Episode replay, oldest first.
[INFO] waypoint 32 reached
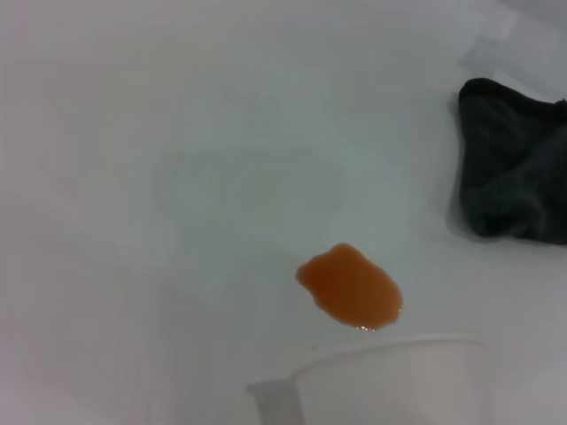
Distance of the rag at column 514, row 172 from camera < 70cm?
yep
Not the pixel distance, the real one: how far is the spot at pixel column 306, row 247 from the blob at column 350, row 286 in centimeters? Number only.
2.9
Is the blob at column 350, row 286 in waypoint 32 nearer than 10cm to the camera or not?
nope
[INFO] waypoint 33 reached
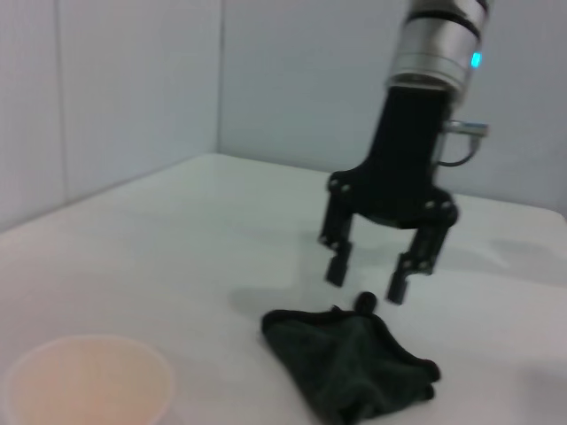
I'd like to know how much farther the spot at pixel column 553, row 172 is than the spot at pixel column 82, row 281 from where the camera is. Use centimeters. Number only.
33.1
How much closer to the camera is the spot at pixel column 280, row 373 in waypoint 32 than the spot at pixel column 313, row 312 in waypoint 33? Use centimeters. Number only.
21.3
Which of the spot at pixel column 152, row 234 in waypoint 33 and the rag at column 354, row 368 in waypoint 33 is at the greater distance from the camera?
spot at pixel column 152, row 234 in waypoint 33
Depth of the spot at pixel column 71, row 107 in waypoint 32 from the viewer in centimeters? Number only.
29.6
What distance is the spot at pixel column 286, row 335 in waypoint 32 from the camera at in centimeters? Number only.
24.0
